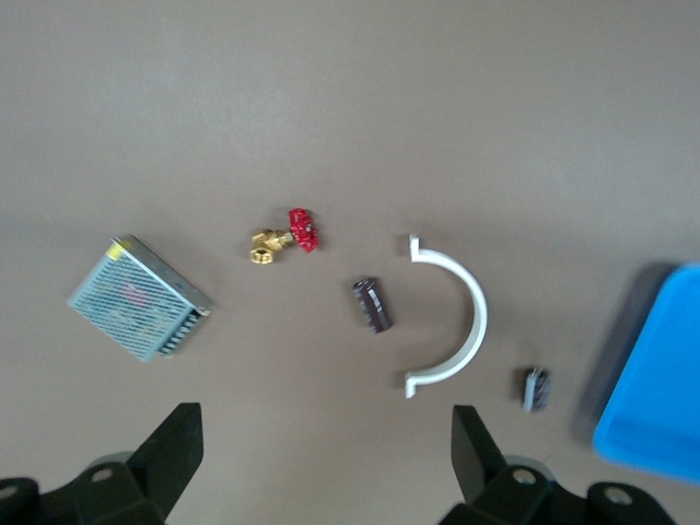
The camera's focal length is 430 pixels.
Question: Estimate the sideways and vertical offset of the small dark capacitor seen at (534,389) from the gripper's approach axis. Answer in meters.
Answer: Right by 0.231 meters, down by 0.119 meters.

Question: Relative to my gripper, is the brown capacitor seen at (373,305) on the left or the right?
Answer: Right.

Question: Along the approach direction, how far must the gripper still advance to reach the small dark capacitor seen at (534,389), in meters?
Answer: 0.343 meters.

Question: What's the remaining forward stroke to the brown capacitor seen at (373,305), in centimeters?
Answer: 33.3 centimeters.

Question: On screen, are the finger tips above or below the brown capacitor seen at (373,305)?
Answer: Below.

